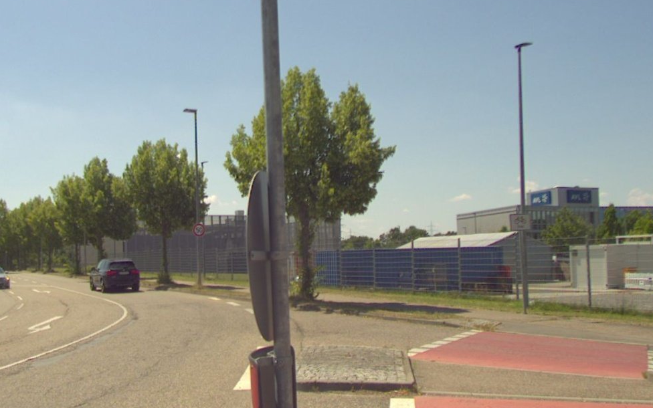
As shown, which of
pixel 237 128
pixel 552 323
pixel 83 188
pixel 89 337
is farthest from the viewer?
pixel 83 188

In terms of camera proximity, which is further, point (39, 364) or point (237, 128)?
point (237, 128)

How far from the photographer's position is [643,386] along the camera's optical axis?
25.6 feet

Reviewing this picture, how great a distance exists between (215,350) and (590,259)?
43.3 metres

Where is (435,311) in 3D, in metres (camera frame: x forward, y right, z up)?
(20.51, 3.12, -3.09)

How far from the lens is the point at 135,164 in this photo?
34.3m

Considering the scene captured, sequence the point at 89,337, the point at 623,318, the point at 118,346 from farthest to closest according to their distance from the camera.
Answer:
the point at 623,318 → the point at 89,337 → the point at 118,346

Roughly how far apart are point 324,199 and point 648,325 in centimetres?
852

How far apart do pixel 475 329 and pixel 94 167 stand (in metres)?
39.3

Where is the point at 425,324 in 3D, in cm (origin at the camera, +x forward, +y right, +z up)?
(1631, 226, -275)

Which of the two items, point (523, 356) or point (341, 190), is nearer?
point (523, 356)

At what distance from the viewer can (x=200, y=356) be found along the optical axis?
10.9 m

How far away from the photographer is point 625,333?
15.1m

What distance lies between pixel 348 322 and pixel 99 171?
36.8 metres

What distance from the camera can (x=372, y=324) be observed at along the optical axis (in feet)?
54.3

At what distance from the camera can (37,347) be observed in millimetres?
12804

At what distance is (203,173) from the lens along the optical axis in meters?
30.3

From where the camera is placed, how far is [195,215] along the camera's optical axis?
111ft

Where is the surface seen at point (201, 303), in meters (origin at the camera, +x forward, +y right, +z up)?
(24.73, -4.73, -3.66)

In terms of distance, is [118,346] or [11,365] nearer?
[11,365]

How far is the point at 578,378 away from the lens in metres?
8.43

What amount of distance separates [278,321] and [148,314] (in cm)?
533

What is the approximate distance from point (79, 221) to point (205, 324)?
35.9m
